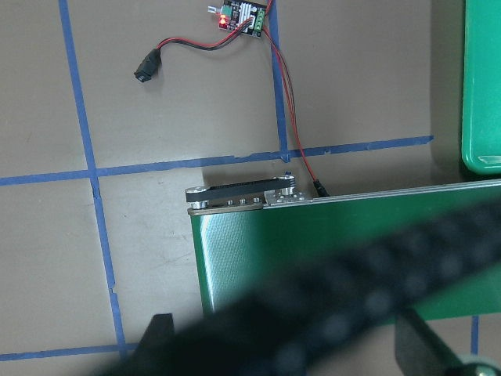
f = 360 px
Operator: How far left or right should I steer the arm to line up with the green tray at x=481, y=148? In millimetres, please.
Robot: right by 266 millimetres
Operator: remaining gripper advance to the green tray at x=481, y=148? In millimetres, please.
Robot: 297 millimetres
Operator: For the hand to aim right at the green tray at x=481, y=148, up or down according to its camera?
Robot: up
